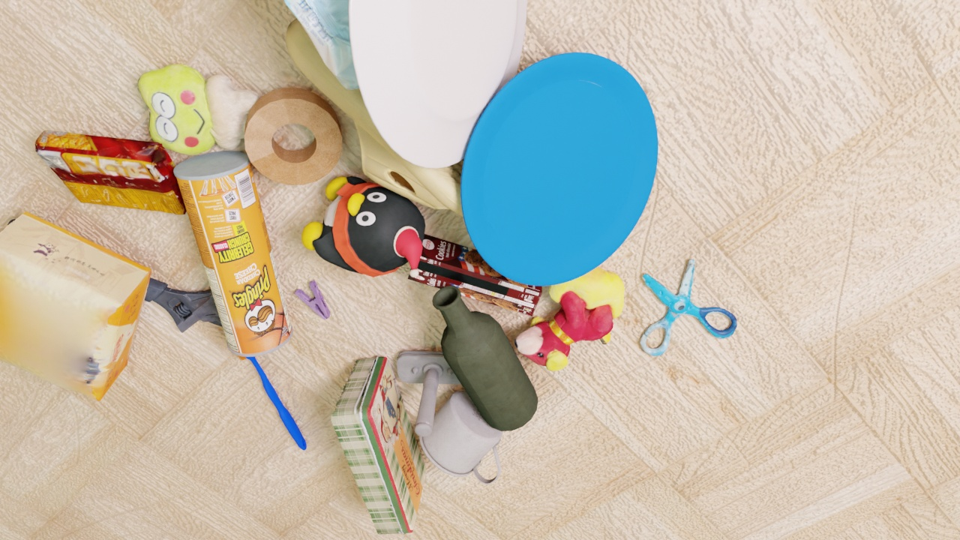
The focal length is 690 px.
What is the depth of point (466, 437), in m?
0.814
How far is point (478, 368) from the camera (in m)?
0.736
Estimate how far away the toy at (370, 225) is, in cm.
70.0
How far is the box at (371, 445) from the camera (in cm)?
84.9
